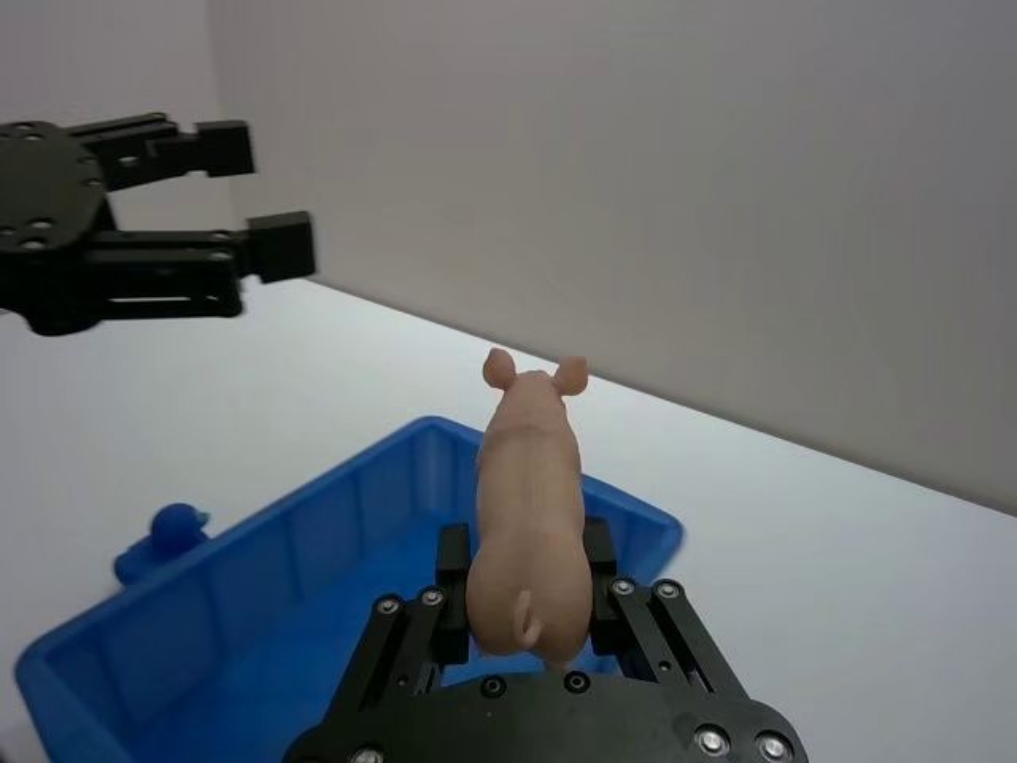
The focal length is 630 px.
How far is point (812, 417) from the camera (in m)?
0.522
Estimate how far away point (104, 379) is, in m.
0.576
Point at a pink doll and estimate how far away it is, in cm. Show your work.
Location: (523, 499)
Edge pixels: (477, 503), (584, 512)
Span in pixels = sqrt((584 - 477)^2 + (512 - 503)^2) = 107 px
True span: about 2.7 cm
Depth = focal length * true span / span in pixels = 630 * 2.7 / 107 = 15.9 cm
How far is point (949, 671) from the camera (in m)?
0.337
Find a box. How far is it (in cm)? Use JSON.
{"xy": [286, 557], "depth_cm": 32.8}
